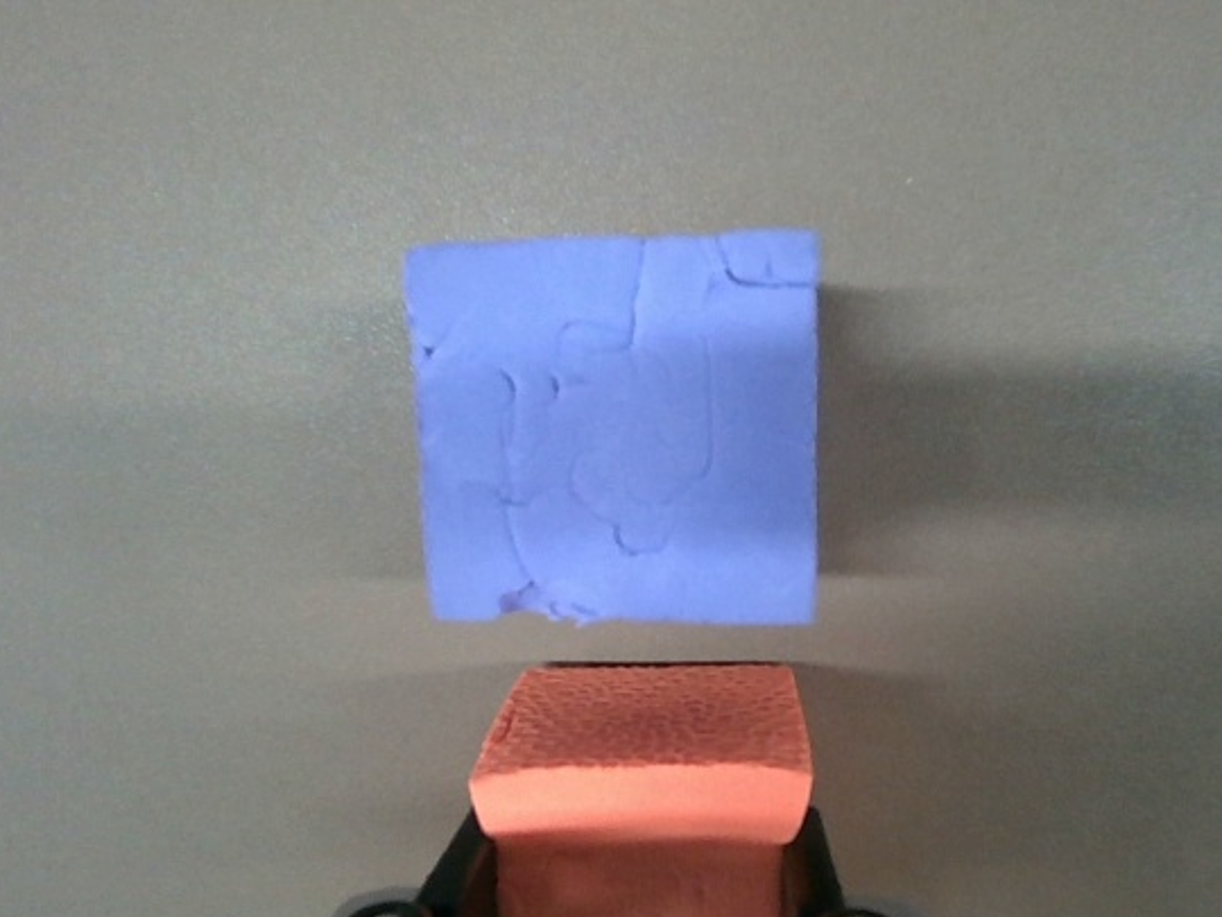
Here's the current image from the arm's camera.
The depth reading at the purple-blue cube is 5.2 in.
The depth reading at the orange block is 5.7 in.
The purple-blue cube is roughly 2.4 in across.
